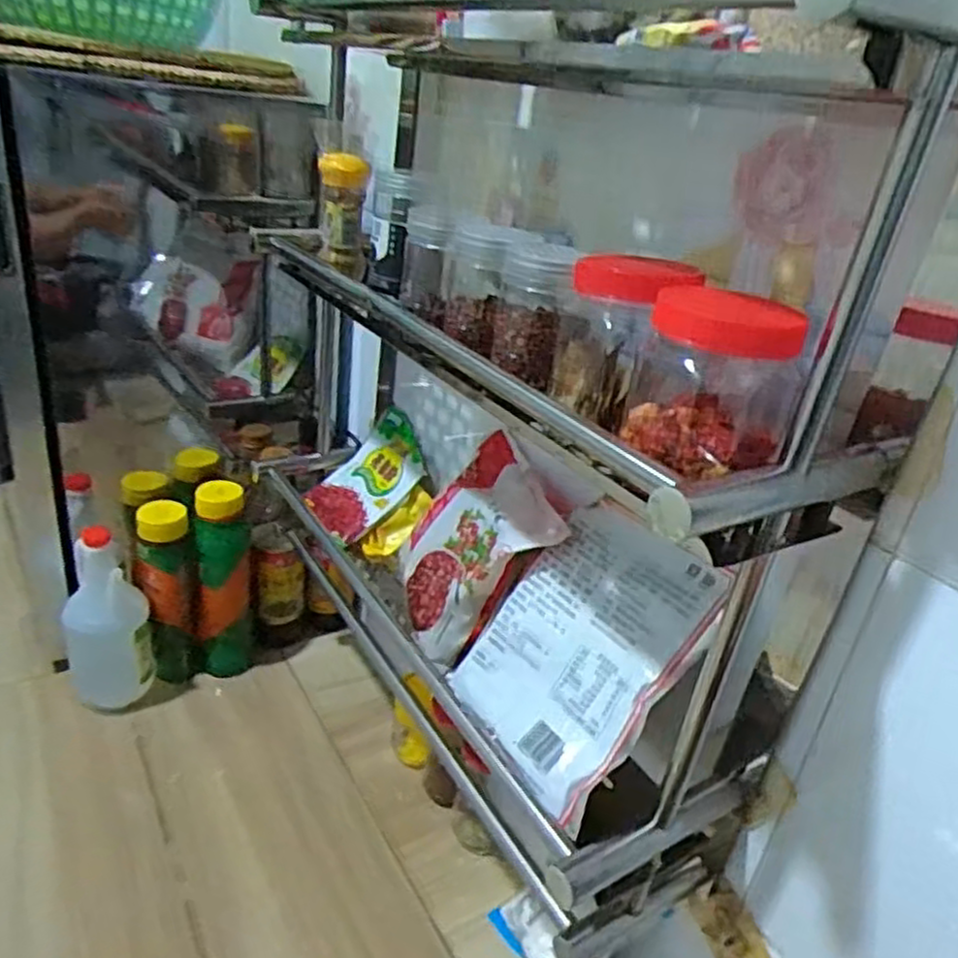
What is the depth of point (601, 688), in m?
0.535
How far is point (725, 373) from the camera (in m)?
0.336
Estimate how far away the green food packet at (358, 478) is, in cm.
83.0
